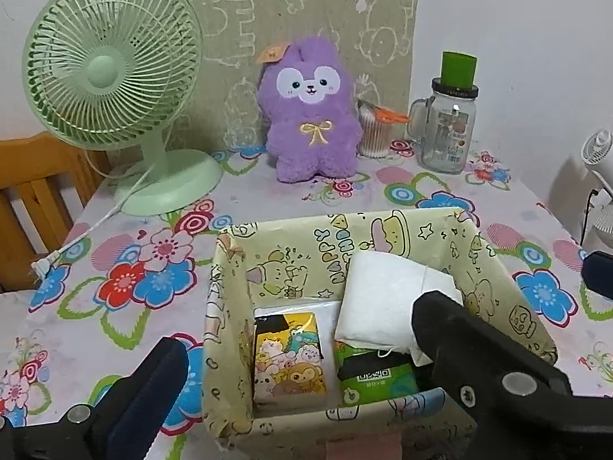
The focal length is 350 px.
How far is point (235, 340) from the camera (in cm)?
20.2
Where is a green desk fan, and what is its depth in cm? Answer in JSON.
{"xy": [110, 62], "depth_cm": 25.8}
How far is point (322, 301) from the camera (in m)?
0.297
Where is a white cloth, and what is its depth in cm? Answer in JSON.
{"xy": [383, 286], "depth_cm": 24.2}
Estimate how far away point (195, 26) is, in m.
0.293
